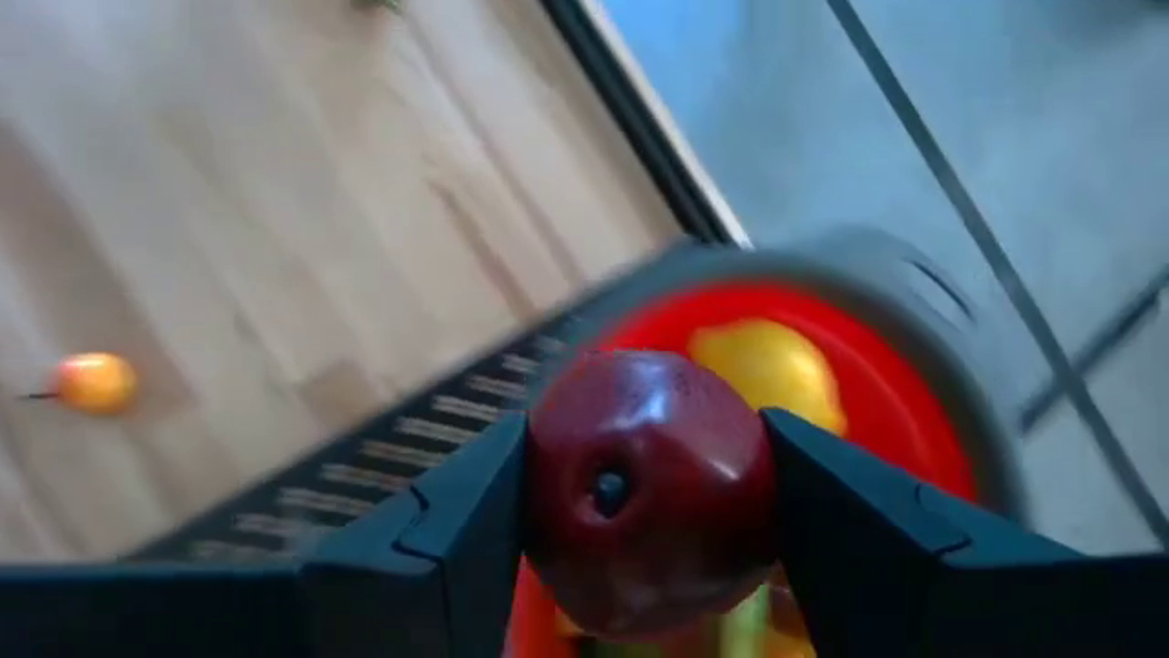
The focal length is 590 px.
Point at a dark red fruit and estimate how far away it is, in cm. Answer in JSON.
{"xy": [643, 483], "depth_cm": 8.3}
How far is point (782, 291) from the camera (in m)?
0.21
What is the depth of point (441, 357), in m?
0.37
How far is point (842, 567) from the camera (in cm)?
7.5
